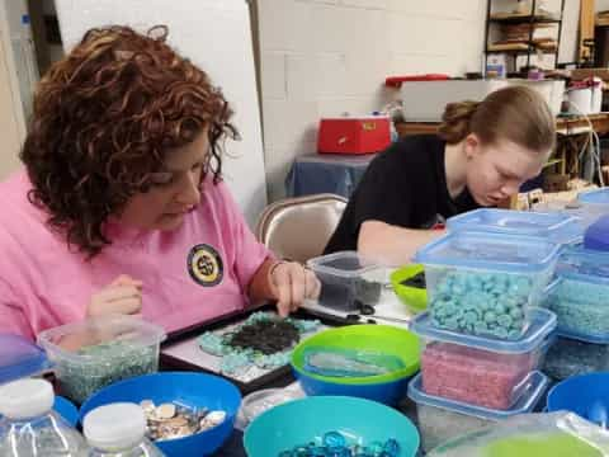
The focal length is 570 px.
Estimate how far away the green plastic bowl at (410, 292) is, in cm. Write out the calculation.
Endpoints: (412, 264), (412, 313)
True size ~ 8.8 cm
Size in the image = 313 - 264 = 49 px
Depth = focal length * true size / size in the image = 570 * 8.8 / 49 = 102.4 cm
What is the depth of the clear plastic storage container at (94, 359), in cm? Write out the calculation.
Endpoints: (54, 376), (163, 330)
True size ~ 15.4 cm
Size in the image = sqrt((163 - 54)**2 + (376 - 330)**2) = 118 px
Depth = focal length * true size / size in the image = 570 * 15.4 / 118 = 74.4 cm
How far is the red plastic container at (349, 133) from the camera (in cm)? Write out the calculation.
Endpoints: (317, 135), (392, 135)
True size ~ 34.7 cm
Size in the image = 392 - 317 = 75 px
Depth = focal length * true size / size in the image = 570 * 34.7 / 75 = 263.7 cm
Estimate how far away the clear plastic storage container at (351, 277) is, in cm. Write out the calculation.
Endpoints: (314, 272), (385, 272)
True size ~ 13.4 cm
Size in the image = 385 - 314 = 71 px
Depth = focal length * true size / size in the image = 570 * 13.4 / 71 = 107.6 cm
